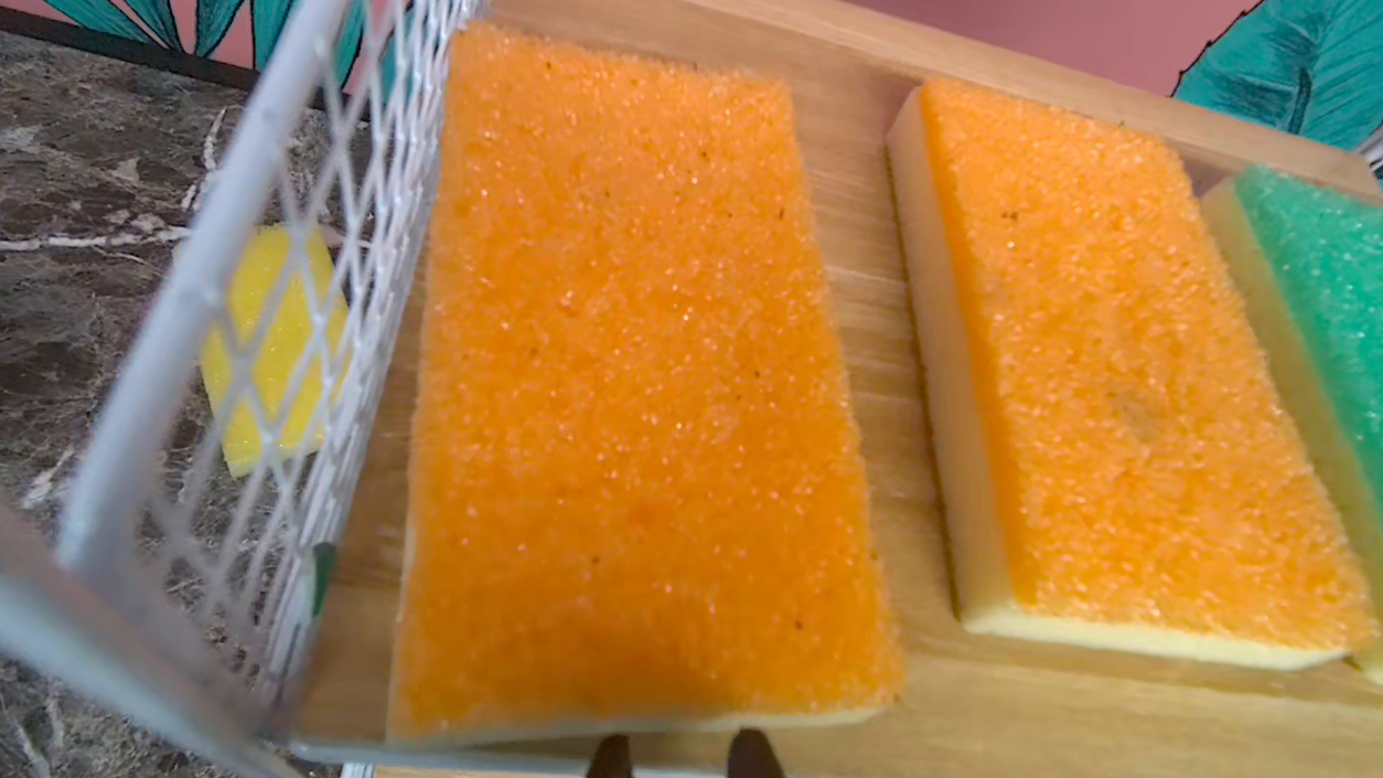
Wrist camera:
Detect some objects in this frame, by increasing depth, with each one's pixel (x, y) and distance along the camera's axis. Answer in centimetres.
1. orange sponge: [639, 497], 10.4 cm
2. orange sponge: [1122, 462], 12.9 cm

